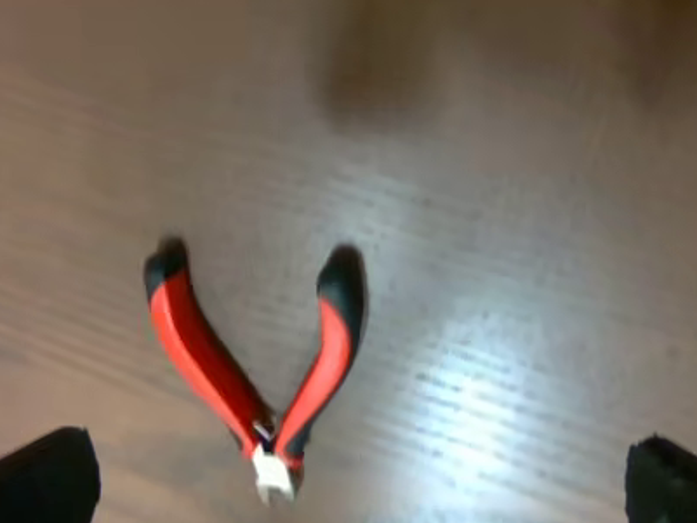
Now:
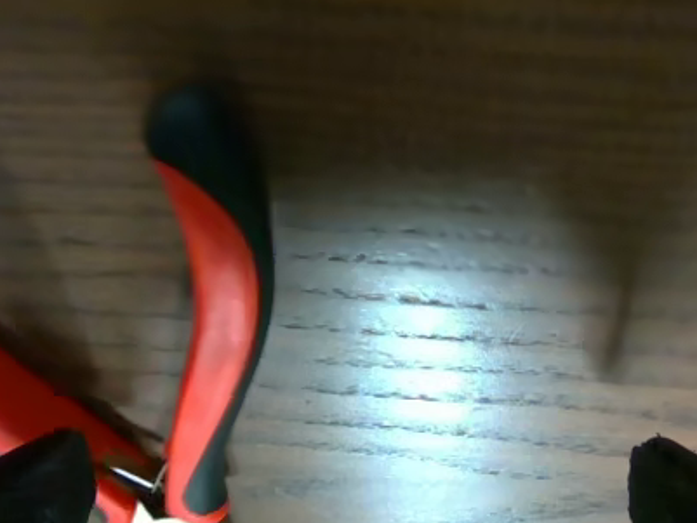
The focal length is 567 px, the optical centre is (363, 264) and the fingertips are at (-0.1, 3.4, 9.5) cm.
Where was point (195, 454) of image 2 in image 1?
[294, 428]
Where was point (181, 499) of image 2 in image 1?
[282, 449]
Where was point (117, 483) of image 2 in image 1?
[254, 431]
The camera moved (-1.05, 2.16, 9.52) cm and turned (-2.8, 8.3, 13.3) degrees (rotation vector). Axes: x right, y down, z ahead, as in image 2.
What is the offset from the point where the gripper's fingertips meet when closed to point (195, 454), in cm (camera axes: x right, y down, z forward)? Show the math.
In image 1: (294, 428)
Lens distortion: small
Corrected for the turn = (294, 428) rotated by (2.8, -8.3, -13.3) degrees = (248, 423)
Shift in x = 248 - 195 = 53 px
Pixels from centre = 248 - 363 = -115 px
Depth = (focal length × move right - pixels from centre × move ahead) / shift = (567 × (-1.05) - (-115) × 9.52) / 53 = (-595.35 - (-1094.8)) / 53 = 499.45 / 53 = 9.4 cm
Right of the camera = (x - centre x) × depth / focal length = (195 - 363) × 9.4 / 567 = -2.8 cm
Down from the camera = (y - centre y) × depth / focal length = (454 - 264) × 9.4 / 567 = 3.1 cm
Offset = (right, down, depth) - fingertips = (-2.8, 3.1, 9.4) - (-0.1, 3.4, 9.5) = (-2.7, -0.3, -0.1) cm
Would closing now pinch that exact spot? maybe
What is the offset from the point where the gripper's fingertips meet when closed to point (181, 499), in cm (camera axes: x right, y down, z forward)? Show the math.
In image 1: (282, 449)
Lens distortion: small
Corrected for the turn = (282, 449) rotated by (2.8, -8.3, -13.3) degrees = (241, 447)
Shift in x = 241 - 181 = 60 px
Pixels from centre = 241 - 363 = -122 px
Depth = (focal length × move right - pixels from centre × move ahead) / shift = (567 × (-1.05) - (-122) × 9.52) / 60 = (-595.35 - (-1161.44)) / 60 = 566.09 / 60 = 9.4 cm
Right of the camera = (x - centre x) × depth / focal length = (181 - 363) × 9.4 / 567 = -3.0 cm
Down from the camera = (y - centre y) × depth / focal length = (499 - 264) × 9.4 / 567 = 3.9 cm
Offset = (right, down, depth) - fingertips = (-3.0, 3.9, 9.4) - (-0.1, 3.4, 9.5) = (-2.9, 0.5, -0.1) cm
Would closing now pinch that exact spot? maybe
